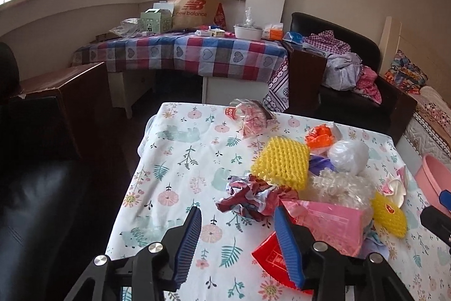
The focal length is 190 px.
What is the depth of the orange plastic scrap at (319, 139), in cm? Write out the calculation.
Actual span ~ 3.2 cm
Endpoints: (315, 126), (322, 147)
Span in the image = sqrt((322 - 315)**2 + (147 - 126)**2) = 22 px
Distance = focal length * actual span / span in the image = 190 * 3.2 / 22 = 27.6 cm
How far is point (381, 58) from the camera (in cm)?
114.6
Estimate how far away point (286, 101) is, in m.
0.91
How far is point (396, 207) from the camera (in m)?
0.21
